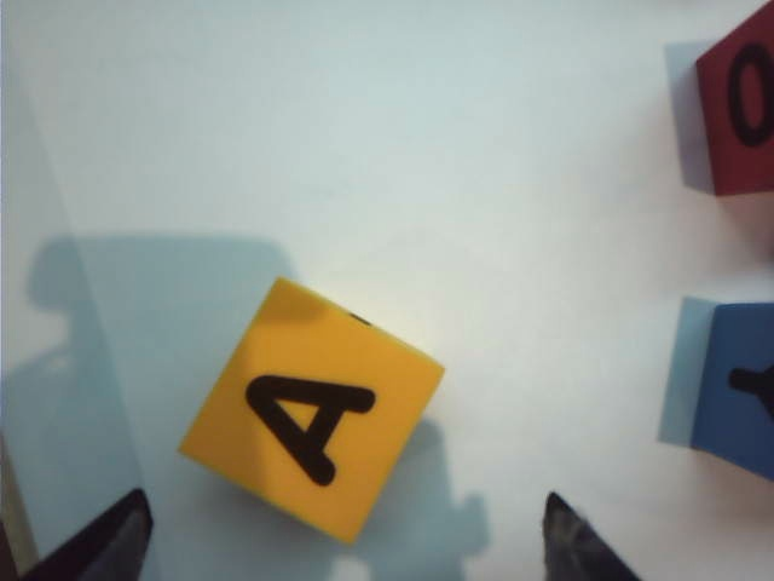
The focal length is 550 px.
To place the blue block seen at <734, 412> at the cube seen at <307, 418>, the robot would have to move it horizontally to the left in the image.
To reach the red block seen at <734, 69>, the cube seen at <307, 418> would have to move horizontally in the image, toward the right.
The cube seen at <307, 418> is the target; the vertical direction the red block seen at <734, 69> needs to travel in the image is down.
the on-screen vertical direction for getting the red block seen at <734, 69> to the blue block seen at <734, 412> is down
